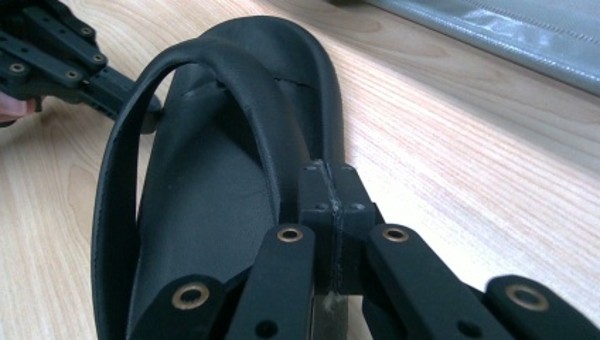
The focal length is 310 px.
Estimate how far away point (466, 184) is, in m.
0.14
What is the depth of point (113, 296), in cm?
14.8
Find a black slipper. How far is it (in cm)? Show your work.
Pixel: (207, 177)
Edge pixels: (95, 309), (306, 32)
Span in the image = √((306 − 95)² + (309 − 32)²) = 348 px
Actual span ≈ 19.3 cm
Distance from the camera = focal length × actual span ÷ span in the image = 310 × 19.3 ÷ 348 = 17.2 cm
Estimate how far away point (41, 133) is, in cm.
25.6
